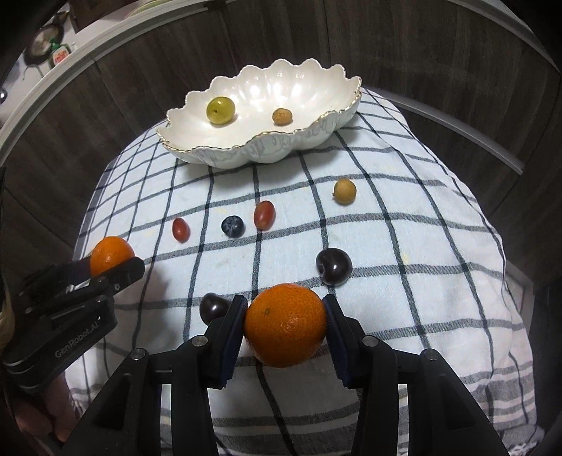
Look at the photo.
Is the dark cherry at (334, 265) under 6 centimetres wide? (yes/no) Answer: Yes.
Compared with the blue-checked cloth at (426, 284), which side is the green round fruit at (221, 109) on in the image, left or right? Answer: Left.
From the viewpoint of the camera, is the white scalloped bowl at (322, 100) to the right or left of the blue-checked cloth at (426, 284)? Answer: Left.
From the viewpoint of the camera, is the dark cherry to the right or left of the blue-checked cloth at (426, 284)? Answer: Left.
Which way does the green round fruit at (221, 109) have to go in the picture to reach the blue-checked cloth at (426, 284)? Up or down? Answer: Down.
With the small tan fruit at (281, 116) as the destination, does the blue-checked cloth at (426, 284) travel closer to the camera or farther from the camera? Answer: Farther.
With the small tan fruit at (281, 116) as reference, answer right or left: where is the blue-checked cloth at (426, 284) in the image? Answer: Right.
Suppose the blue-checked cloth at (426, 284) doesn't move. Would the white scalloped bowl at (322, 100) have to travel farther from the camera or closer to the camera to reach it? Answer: Closer.
